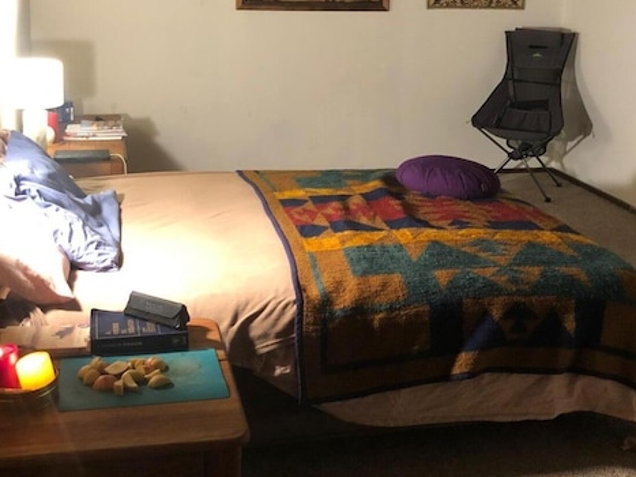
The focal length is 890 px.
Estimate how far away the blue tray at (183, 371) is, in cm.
201.2
